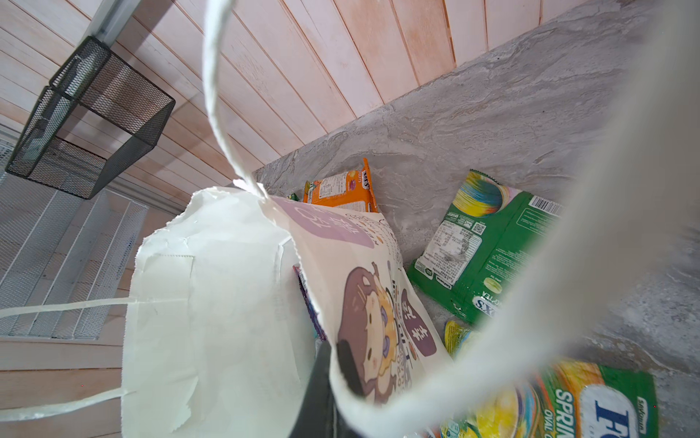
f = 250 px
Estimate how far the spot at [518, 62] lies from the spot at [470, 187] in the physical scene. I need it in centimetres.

22.1 centimetres

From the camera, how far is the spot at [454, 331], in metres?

0.292 metres

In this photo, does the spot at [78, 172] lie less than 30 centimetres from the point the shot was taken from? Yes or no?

No

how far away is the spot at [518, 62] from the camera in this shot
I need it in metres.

0.378 metres

